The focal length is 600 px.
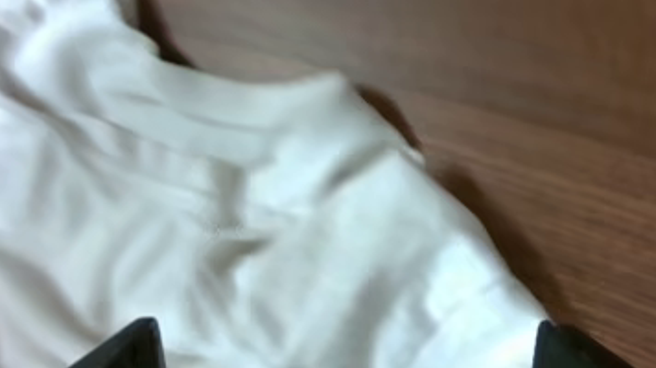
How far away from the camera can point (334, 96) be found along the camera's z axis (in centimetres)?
21.2

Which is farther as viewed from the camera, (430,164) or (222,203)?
(222,203)

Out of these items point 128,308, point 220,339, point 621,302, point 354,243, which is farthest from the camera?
point 128,308

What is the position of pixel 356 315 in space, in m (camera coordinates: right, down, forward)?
(0.010, 0.041, 0.194)

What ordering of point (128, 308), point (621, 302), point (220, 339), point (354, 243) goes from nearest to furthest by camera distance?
point (621, 302) < point (354, 243) < point (220, 339) < point (128, 308)

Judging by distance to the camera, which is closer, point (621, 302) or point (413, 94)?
point (621, 302)

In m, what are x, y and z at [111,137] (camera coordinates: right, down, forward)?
(-0.091, -0.020, 0.258)

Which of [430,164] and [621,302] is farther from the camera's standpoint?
[430,164]

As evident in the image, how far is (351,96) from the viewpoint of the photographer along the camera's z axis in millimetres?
212

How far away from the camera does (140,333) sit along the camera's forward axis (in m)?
0.089

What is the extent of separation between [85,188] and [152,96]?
50 mm

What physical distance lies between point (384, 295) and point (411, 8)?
0.100 meters

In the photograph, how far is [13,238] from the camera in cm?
27.5

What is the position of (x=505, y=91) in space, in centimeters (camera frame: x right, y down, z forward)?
(5.8, -3.1, 19.1)

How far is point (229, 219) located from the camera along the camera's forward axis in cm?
22.7

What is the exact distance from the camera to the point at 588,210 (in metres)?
0.177

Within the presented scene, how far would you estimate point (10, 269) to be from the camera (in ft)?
0.893

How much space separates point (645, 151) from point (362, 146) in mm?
88

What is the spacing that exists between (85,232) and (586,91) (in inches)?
8.03

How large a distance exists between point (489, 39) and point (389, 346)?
105mm

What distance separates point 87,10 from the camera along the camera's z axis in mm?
264

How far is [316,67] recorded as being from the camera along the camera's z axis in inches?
8.84

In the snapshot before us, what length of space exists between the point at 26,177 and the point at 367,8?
0.169 metres
